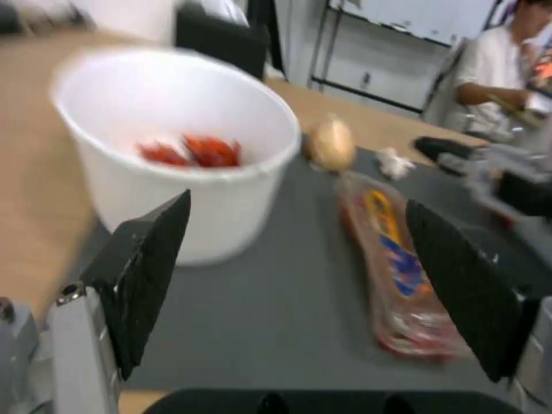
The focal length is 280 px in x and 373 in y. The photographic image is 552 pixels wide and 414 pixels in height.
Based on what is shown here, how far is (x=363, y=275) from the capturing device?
314 mm

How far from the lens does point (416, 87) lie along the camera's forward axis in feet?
10.505

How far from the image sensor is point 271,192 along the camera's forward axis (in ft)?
0.911

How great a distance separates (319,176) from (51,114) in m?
0.378

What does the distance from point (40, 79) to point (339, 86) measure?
9.919 feet

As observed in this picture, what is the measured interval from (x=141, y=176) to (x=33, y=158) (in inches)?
8.04

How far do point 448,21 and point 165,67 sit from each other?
341.2 cm

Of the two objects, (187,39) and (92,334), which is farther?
(187,39)

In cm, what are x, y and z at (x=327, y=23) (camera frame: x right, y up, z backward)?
(52.1, 136.2, -274.4)

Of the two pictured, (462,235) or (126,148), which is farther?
(126,148)

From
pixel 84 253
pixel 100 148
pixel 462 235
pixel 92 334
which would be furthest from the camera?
pixel 84 253

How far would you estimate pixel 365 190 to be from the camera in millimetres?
358

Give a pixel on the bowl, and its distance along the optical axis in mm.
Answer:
(172,138), 373 mm

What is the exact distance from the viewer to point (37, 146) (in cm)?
31.8

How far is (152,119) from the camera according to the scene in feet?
1.165

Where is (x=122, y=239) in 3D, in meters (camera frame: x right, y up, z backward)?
(-0.048, -0.007, -0.088)

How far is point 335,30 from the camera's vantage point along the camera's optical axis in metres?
2.853

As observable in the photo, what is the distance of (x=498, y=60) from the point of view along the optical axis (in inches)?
70.45
